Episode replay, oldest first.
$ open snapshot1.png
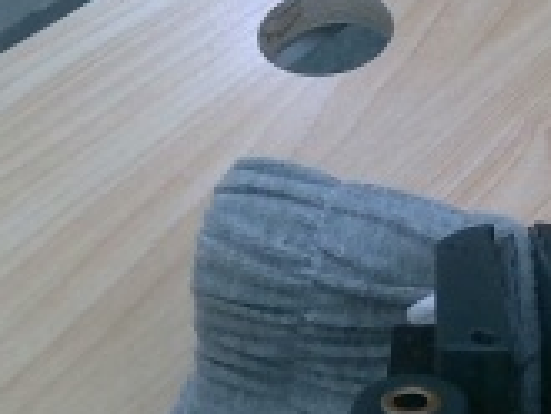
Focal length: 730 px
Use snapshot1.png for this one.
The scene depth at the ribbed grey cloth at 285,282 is 5.7 inches.
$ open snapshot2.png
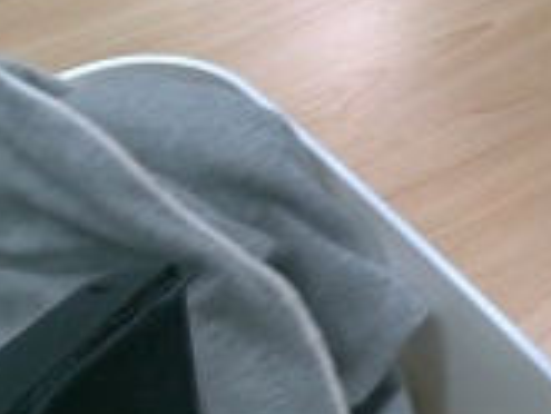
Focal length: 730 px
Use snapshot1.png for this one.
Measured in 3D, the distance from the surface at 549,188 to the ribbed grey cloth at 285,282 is 4.1 inches.
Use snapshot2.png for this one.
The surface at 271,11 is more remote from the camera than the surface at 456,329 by 9.4 inches.
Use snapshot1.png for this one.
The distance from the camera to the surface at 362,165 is 9.0 inches.
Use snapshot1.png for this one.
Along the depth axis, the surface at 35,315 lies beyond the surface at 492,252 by 4.4 inches.
